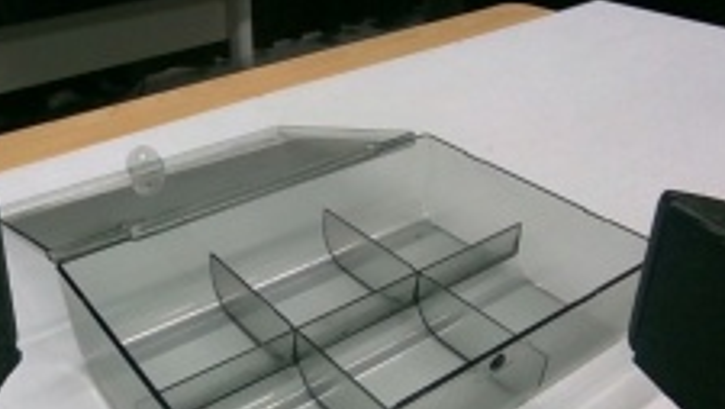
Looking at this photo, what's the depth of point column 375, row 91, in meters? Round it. about 0.52 m
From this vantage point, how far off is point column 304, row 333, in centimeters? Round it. about 25 cm
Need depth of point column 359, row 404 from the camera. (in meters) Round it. about 0.23 m
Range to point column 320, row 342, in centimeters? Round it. about 26 cm
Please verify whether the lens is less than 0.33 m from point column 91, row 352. yes
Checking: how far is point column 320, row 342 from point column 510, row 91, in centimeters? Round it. about 32 cm
